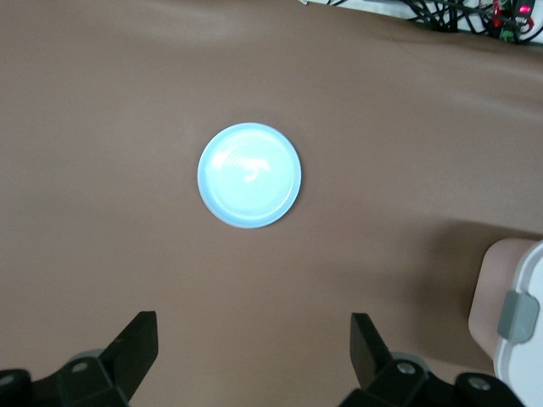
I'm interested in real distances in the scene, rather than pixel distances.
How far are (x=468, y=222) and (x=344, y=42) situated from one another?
1.264 ft

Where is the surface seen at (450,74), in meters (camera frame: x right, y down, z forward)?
(0.303, -0.229, 0.562)

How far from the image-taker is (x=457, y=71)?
56.1 centimetres

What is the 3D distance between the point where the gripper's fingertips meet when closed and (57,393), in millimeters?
86

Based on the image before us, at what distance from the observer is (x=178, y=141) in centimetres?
61.3

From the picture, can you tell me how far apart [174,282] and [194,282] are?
0.132ft

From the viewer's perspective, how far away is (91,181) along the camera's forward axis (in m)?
0.633

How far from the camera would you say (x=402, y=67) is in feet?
1.868

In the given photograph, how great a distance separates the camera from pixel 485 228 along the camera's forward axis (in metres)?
0.571

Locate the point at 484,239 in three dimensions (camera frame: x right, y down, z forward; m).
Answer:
(0.368, 0.057, 0.572)

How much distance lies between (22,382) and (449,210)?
0.614m

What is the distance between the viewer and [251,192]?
60.1cm

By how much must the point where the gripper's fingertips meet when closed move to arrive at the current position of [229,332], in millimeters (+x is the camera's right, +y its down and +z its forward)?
(-75, 177, 461)

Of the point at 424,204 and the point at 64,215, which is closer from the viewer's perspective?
the point at 424,204

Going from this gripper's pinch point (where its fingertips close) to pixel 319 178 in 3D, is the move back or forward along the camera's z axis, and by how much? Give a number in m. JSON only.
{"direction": "forward", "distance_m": 0.429}

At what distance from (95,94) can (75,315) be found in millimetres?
436

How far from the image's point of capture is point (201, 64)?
0.601 meters

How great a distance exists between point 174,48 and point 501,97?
584 mm

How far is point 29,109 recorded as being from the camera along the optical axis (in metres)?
0.636

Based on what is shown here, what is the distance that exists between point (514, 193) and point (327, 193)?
1.051 feet

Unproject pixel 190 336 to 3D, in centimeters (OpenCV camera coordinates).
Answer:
(-16.2, 24.9, 63.2)

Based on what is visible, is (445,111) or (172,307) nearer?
(445,111)

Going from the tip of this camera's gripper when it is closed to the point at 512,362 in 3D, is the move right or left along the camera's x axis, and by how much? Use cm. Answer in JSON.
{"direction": "right", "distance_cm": 32.2}

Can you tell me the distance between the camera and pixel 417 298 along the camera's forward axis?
1.933 ft
